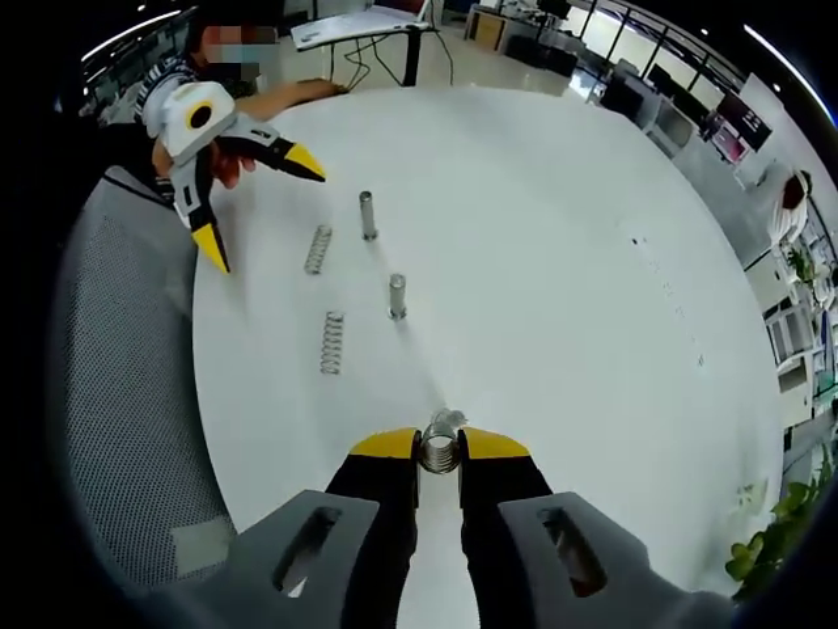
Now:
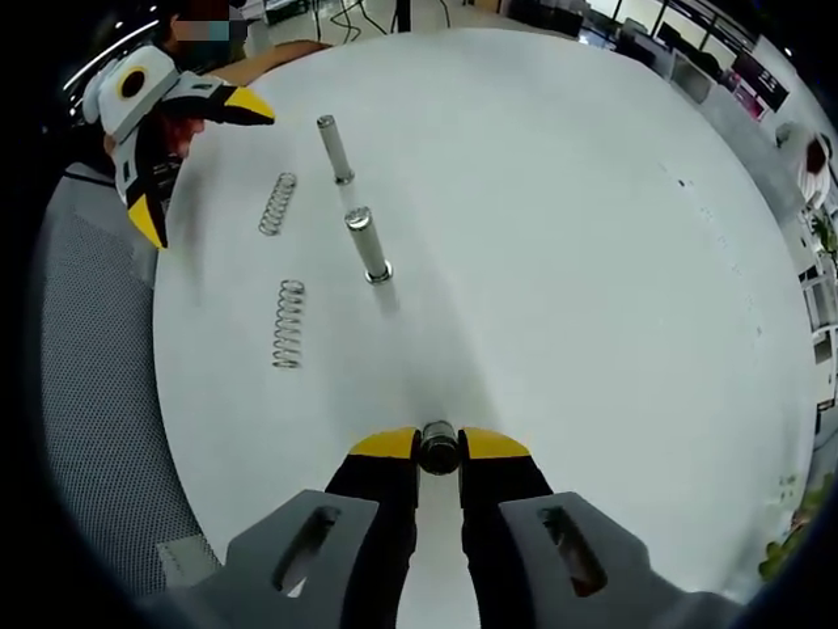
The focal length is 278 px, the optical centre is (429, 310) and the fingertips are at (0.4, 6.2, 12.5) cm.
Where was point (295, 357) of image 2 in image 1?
[336, 366]
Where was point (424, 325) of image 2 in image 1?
[433, 354]
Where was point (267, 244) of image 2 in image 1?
[310, 280]
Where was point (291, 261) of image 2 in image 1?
[330, 296]
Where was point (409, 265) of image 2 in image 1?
[418, 307]
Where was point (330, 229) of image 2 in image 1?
[360, 274]
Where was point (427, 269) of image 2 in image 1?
[431, 311]
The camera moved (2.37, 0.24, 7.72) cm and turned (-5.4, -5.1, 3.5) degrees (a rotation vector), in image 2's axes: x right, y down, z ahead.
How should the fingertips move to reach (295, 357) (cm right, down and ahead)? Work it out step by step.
Match in image 1: (336, 366)
Lens distortion: too large to triangulate
Depth by eye ≈ 14.8 cm
Right of the camera ≈ -7.9 cm
Down from the camera ≈ 2.8 cm
Offset = (right, down, depth) - fingertips = (-7.9, 2.8, 14.8) - (0.4, 6.2, 12.5) = (-8.3, -3.4, 2.3) cm
Between the fingers? no
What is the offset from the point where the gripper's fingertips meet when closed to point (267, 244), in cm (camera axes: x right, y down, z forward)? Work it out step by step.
Match in image 1: (310, 280)
Lens distortion: too large to triangulate
Depth by eye ≈ 17.3 cm
Right of the camera ≈ -11.7 cm
Down from the camera ≈ -4.7 cm
Offset = (right, down, depth) - fingertips = (-11.7, -4.7, 17.3) - (0.4, 6.2, 12.5) = (-12.1, -10.9, 4.8) cm
Between the fingers? no
